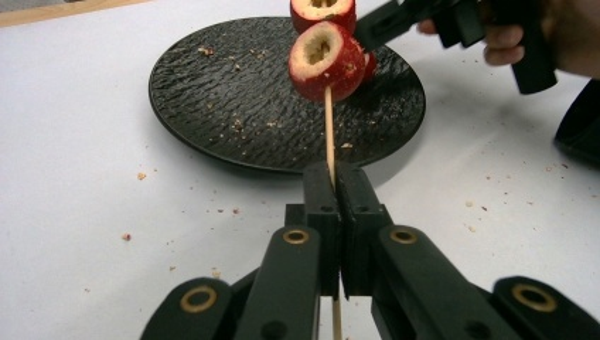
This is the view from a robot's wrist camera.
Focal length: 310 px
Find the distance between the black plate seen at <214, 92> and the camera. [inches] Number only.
9.1

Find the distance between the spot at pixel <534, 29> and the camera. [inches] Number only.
8.6

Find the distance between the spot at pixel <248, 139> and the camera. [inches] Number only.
7.8

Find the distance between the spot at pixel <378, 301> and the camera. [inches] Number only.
2.9

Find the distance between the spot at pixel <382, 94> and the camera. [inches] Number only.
9.6

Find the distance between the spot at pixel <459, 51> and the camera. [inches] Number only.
13.3

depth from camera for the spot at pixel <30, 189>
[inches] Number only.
6.9

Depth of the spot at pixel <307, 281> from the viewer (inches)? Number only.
2.3

